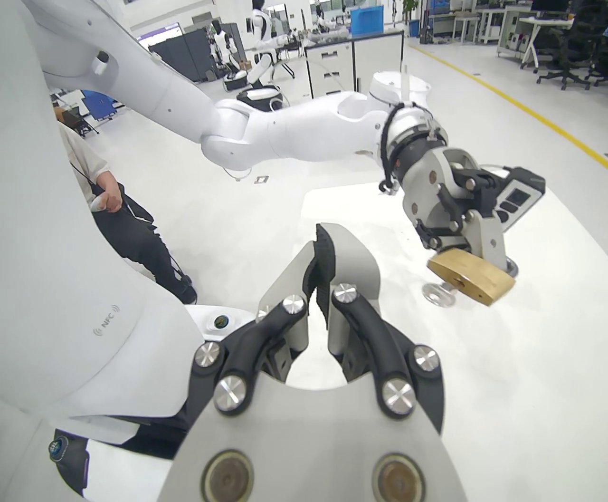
Is the surface at (x=181, y=223) more than 1 metre from where the picture was taken? Return a boolean.

true

Is the desk located at (x=521, y=356) more than 0.57 metres from where the picture was taken? Return a boolean.

false

Is the surface at (x=226, y=255) more than 2 metres from where the picture was taken? Return a boolean.

false

Is the surface at (x=546, y=159) more than 3.4 metres from where the picture was taken? Return a boolean.

false

